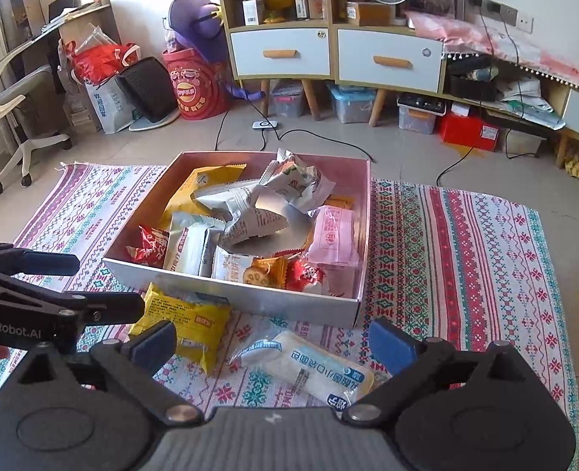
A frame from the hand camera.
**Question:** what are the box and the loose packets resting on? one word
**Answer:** cloth

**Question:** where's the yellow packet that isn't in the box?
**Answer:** on the cloth, in front of the box

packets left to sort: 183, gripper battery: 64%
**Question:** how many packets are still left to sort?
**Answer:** There are 183 packets left to sort.

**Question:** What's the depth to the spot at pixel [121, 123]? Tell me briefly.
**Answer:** From where the picture was taken, the spot at pixel [121, 123] is about 1368mm away.

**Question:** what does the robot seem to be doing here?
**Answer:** It seems to be moving snack packets between the box and the cloth.

